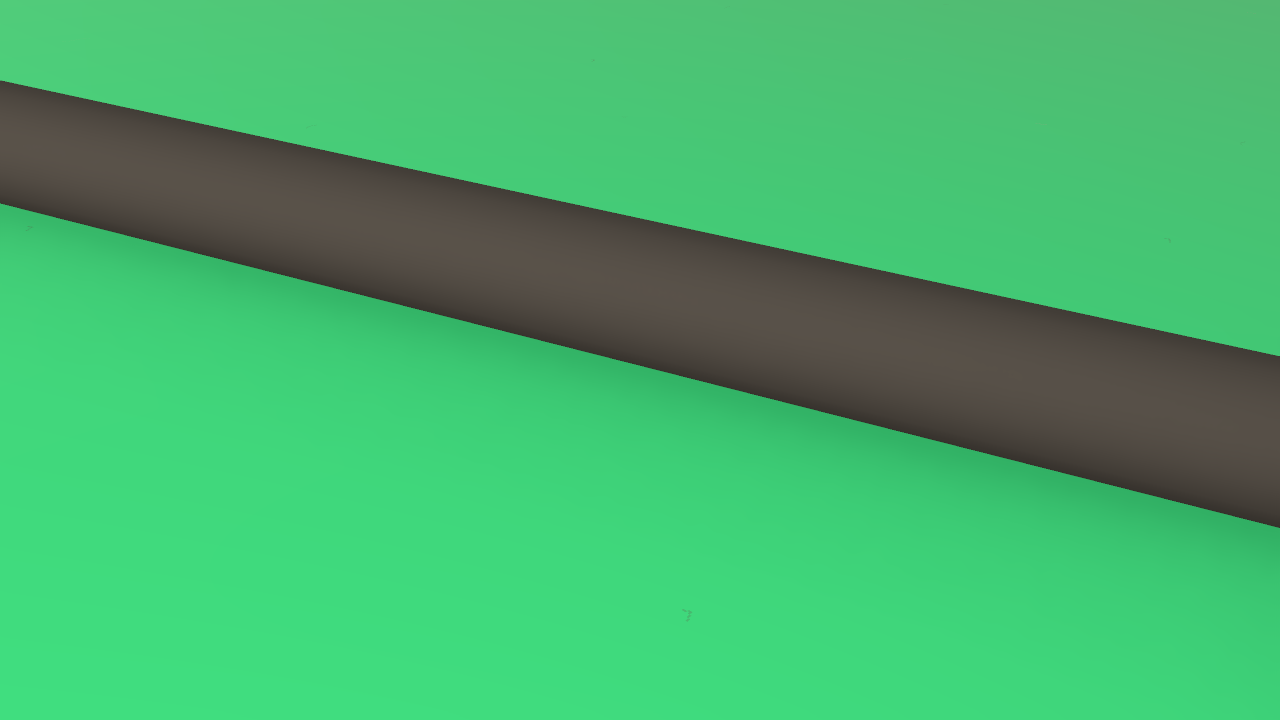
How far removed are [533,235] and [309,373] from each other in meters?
0.045

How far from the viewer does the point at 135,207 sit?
0.248 m

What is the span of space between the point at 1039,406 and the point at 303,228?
0.129 meters

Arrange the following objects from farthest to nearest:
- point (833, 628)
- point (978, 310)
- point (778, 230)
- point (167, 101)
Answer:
point (167, 101) > point (778, 230) > point (978, 310) > point (833, 628)

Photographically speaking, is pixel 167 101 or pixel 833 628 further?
pixel 167 101

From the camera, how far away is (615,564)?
18.3cm

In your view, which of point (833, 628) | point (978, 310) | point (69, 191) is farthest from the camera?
point (69, 191)

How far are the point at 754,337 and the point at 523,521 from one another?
47 millimetres

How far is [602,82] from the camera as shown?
36.6cm

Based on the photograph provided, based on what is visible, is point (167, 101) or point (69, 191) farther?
point (167, 101)

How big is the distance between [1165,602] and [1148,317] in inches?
3.54

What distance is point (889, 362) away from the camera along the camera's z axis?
20.1cm

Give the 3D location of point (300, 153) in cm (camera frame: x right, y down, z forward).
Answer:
(-6.2, -3.8, 24.2)

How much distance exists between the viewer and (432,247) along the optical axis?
22.6 centimetres

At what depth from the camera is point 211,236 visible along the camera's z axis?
9.61 inches

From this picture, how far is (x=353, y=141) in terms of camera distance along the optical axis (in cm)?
31.8

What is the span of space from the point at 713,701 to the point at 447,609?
37 mm

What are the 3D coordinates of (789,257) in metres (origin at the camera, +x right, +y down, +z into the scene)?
(0.024, -0.017, 0.213)

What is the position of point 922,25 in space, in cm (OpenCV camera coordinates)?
(9.3, -11.0, 43.3)

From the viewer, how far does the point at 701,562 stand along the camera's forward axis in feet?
0.606

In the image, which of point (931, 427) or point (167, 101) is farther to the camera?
point (167, 101)

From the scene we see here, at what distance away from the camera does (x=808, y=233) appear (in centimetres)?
28.4

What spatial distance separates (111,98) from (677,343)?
0.196 m
